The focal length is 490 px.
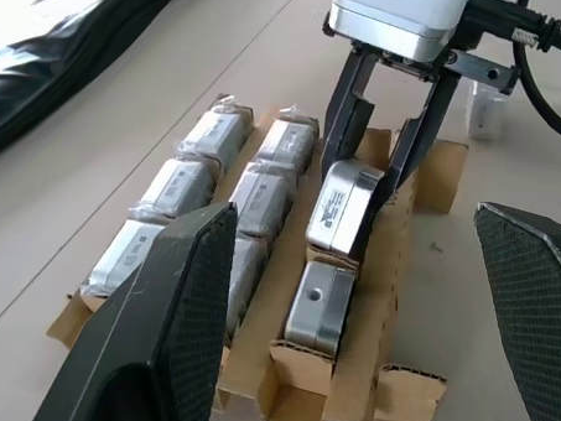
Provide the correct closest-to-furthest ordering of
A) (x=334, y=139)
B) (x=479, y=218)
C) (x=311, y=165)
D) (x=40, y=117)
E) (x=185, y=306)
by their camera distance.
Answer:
(x=185, y=306) → (x=479, y=218) → (x=334, y=139) → (x=311, y=165) → (x=40, y=117)

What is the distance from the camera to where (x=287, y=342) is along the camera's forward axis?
0.195 metres

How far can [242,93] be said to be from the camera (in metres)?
0.389

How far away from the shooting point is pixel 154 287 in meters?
0.070

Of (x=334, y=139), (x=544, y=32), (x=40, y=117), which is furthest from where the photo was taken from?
(x=40, y=117)

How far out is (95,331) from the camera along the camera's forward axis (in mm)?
67

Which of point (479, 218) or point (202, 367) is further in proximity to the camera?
point (479, 218)

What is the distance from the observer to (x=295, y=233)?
0.243 metres

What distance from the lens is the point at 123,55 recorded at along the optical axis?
43.6 centimetres

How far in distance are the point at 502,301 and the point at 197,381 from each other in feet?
0.192

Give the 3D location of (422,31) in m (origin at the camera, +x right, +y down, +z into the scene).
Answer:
(0.046, -0.058, 0.151)

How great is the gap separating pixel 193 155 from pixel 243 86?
0.483 ft

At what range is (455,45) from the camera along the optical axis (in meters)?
0.192

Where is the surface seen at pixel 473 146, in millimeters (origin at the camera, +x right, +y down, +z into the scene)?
(135, -45, 330)

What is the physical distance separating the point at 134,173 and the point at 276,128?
109 mm

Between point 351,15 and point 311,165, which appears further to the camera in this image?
point 311,165

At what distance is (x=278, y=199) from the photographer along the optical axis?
24.4cm

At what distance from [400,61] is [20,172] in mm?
267

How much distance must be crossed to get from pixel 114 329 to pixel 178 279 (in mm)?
11

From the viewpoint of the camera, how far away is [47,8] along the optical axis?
1.345ft

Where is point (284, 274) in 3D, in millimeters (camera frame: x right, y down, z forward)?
(2, 29, 226)

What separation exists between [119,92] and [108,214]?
0.138 m

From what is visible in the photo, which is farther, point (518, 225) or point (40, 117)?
point (40, 117)
